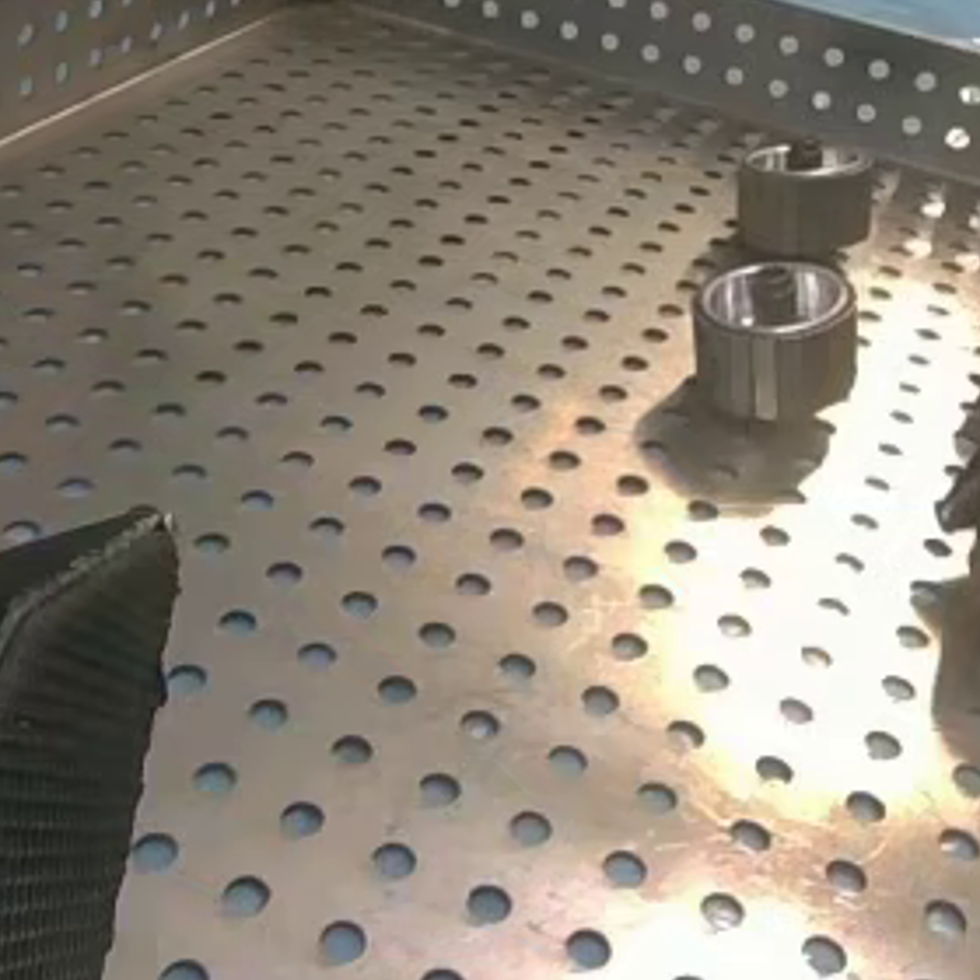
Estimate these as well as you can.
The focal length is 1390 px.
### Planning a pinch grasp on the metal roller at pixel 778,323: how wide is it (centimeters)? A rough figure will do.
about 3 centimeters

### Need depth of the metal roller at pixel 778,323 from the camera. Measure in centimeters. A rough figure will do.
about 31 centimeters

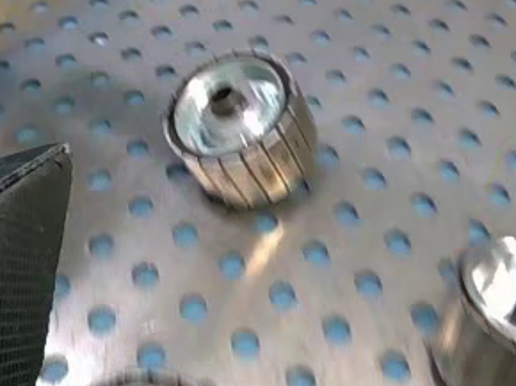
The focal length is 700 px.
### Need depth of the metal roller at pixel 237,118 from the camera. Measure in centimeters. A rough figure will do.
about 19 centimeters

